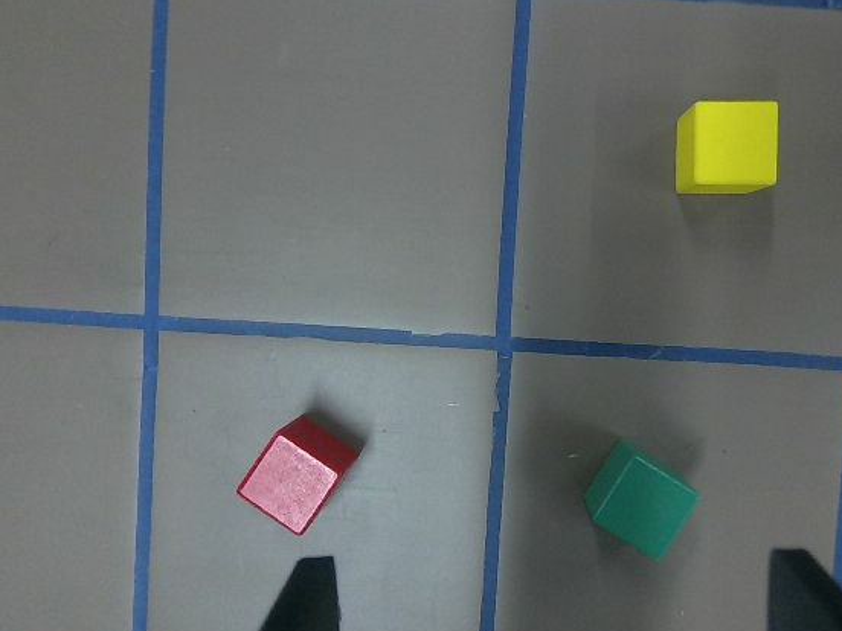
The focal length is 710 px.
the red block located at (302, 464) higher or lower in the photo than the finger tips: higher
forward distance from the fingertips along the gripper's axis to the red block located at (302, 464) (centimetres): 26.3
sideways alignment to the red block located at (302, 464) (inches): left 5.1
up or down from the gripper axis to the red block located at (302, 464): down
